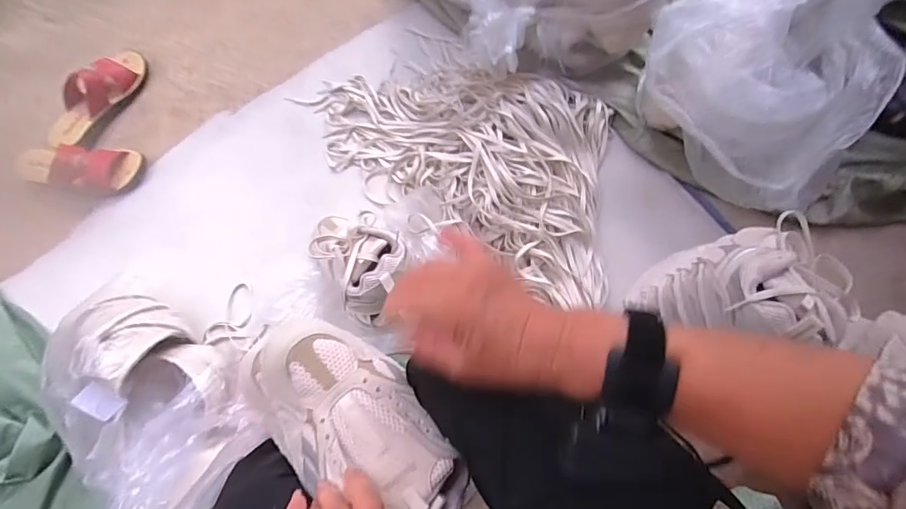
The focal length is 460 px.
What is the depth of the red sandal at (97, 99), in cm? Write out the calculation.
Edge pixels: (47, 141), (143, 55)
Physical size ≈ 24.0 cm
Size in the image = √((143 - 47)² + (141 - 55)²) = 129 px
Depth = focal length × physical size / size in the image = 460 × 24.0 / 129 = 85.6 cm
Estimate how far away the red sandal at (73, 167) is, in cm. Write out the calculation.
Edge pixels: (17, 163), (142, 172)
Physical size ≈ 22.4 cm
Size in the image = √((142 - 17)² + (172 - 163)²) = 125 px
Depth = focal length × physical size / size in the image = 460 × 22.4 / 125 = 82.4 cm
